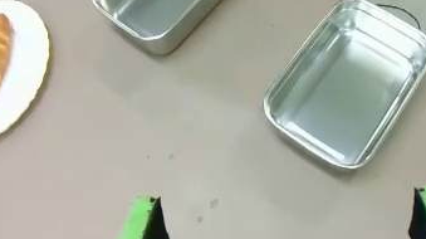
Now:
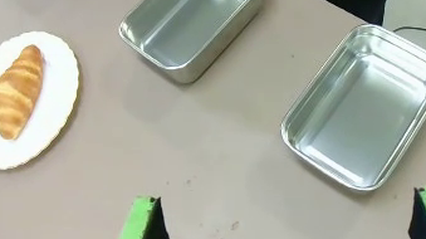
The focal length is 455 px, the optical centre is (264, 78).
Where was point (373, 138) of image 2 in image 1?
[357, 115]
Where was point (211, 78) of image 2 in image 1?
[189, 50]
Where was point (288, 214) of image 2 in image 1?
[269, 192]
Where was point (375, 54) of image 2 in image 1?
[358, 29]
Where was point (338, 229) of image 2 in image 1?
[321, 208]
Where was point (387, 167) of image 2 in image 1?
[371, 146]
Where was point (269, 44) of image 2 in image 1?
[249, 16]
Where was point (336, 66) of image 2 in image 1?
[319, 40]
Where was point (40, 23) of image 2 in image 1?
out of view
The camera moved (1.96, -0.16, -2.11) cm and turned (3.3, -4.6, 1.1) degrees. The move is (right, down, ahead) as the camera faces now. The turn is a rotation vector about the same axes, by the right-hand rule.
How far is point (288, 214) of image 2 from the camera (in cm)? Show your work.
In image 1: (269, 192)
Lens distortion: too large to triangulate
Depth ≈ 49.3 cm
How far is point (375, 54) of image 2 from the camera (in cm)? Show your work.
In image 1: (358, 29)
Lens distortion: small
Without the rotation = (358, 29) rotated by (-3.3, 4.6, -1.1) degrees = (396, 52)
Parallax in x = 396 − 375 = 21 px
Pixels from centre = 396 − 264 = 132 px
Depth = (focal length × move right − pixels from centre × move ahead) ÷ parallax = (455 × 1.96 − 132 × (-2.11)) ÷ 21 = (891.8 − (-278.52)) ÷ 21 = 1170.32 ÷ 21 = 55.7 cm
